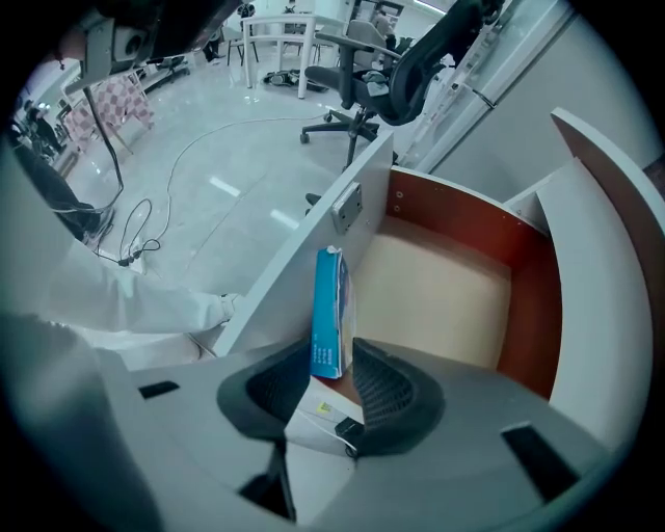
Which is farther from the spot the photo was taken from, the surface at column 231, row 134 or the surface at column 307, row 237?
A: the surface at column 231, row 134 B: the surface at column 307, row 237

A

Measure how far the surface at column 244, row 194 and the drawer at column 447, row 286 are from each other.
A: 426 mm B: 876 mm

B

which one is more distant the drawer at column 447, row 286 or the surface at column 389, row 196
A: the drawer at column 447, row 286 B: the surface at column 389, row 196

B

Is the surface at column 239, row 255 nearer to the camera than the surface at column 377, row 202, or the other way round?
A: the surface at column 239, row 255 B: the surface at column 377, row 202

B

Assess if the surface at column 244, row 194 is at a larger distance from the camera than the surface at column 350, row 188.
A: No B: Yes

B

Please compute the straight-line distance between the surface at column 389, row 196 and the surface at column 307, row 237.
A: 48 mm B: 206 mm C: 100 mm D: 425 mm

B

Roughly how far is the surface at column 350, row 188 from the surface at column 377, row 202 in the actual scene?
A: 102 mm B: 161 mm C: 253 mm

A

